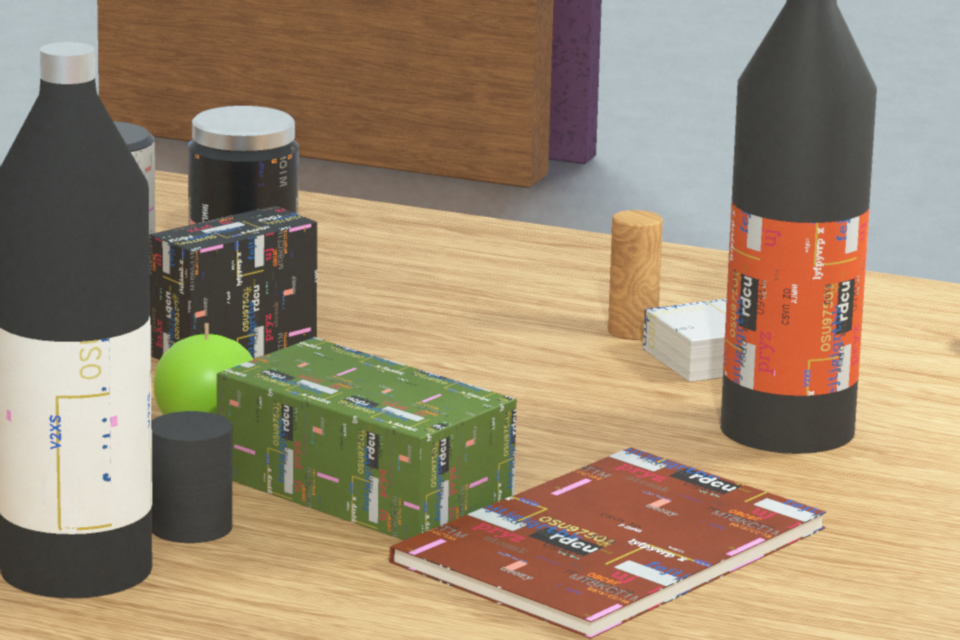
Of the cylinder @ (634, 271) and the book @ (608, 541), the one farther from the camera is the cylinder.
The real-world length of the cylinder @ (634, 271) comes to approximately 0.09 m.
Between the box @ (235, 281) and the bottle @ (74, 345), the nearer to the camera turns out to be the bottle.
In reality, the cylinder @ (634, 271) is 0.03 m wide.
